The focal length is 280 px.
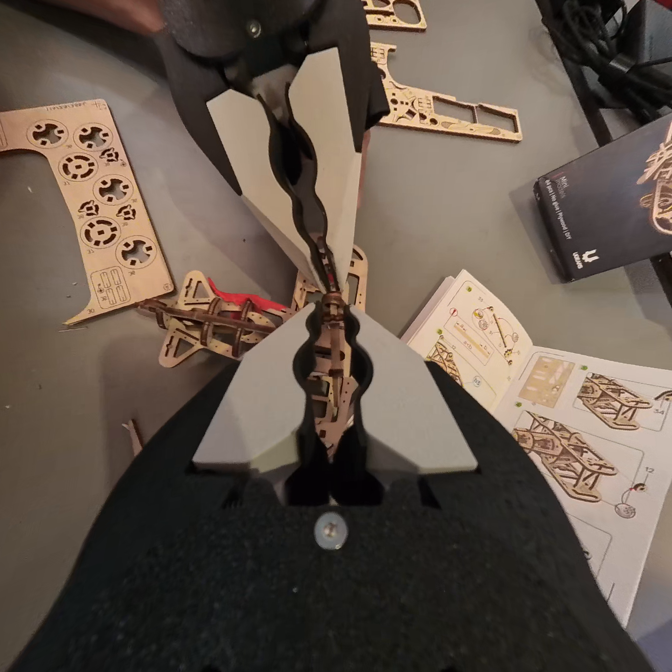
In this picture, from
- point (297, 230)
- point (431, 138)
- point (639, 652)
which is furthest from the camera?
point (431, 138)

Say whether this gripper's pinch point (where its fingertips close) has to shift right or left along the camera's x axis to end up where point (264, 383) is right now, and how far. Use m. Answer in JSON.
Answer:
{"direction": "left", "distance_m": 0.021}

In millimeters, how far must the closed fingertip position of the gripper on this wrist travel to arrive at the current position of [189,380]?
109

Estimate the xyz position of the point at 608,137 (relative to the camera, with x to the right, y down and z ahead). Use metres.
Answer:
(0.298, -0.217, 0.308)

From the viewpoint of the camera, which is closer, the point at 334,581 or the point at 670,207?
the point at 334,581

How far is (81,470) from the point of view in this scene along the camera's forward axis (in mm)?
163

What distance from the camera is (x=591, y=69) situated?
0.329 meters

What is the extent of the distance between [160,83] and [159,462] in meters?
0.305

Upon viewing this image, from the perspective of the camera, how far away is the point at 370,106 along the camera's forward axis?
13.7 centimetres

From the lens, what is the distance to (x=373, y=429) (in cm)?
7.2

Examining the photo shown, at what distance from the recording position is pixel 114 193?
0.203m

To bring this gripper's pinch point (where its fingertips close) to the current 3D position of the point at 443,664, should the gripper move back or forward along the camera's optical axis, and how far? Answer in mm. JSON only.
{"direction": "back", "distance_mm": 115}

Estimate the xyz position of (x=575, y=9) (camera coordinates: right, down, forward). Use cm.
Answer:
(26.3, -35.8, 30.9)

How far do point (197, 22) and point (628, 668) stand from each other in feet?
0.713

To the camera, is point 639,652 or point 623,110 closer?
point 639,652

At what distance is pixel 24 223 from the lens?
7.39 inches

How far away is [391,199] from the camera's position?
243 millimetres

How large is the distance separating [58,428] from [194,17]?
21.9 centimetres

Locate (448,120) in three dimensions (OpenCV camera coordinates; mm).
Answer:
(107, -205, 268)

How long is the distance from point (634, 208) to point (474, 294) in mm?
135

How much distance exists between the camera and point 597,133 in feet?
1.006

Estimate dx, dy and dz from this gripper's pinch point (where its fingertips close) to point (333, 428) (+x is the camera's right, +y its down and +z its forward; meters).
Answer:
(-0.001, 0.068, 0.009)

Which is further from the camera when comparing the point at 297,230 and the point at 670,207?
the point at 670,207

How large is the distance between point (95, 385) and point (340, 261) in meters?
0.168

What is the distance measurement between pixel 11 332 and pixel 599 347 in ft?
1.411

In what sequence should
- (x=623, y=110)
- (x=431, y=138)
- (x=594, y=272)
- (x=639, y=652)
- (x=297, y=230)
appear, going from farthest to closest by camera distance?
(x=623, y=110), (x=431, y=138), (x=594, y=272), (x=297, y=230), (x=639, y=652)

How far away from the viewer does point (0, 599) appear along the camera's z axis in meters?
0.145
